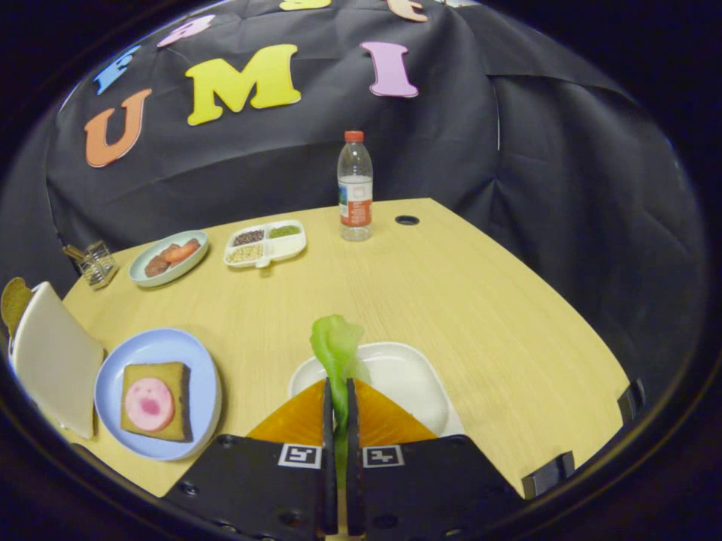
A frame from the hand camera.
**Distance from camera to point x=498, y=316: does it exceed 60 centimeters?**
No

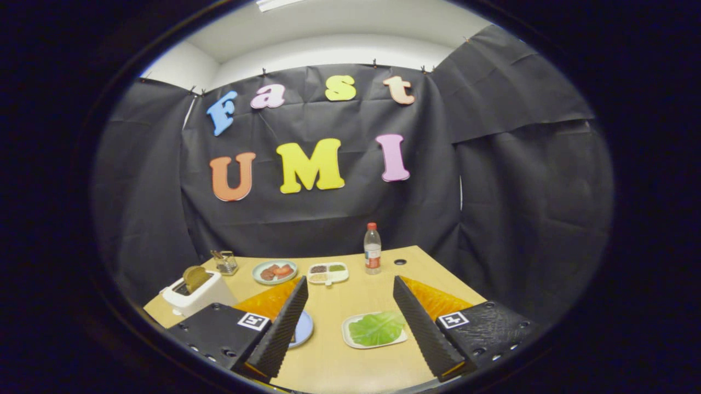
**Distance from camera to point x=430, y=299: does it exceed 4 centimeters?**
Yes

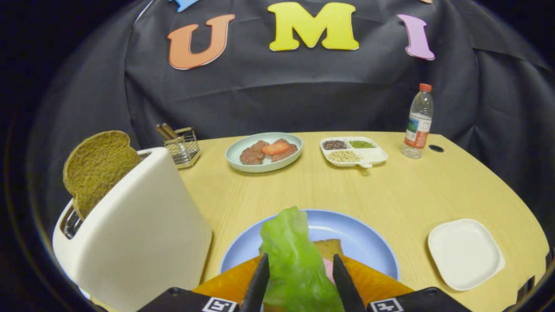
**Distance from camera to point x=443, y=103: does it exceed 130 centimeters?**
No

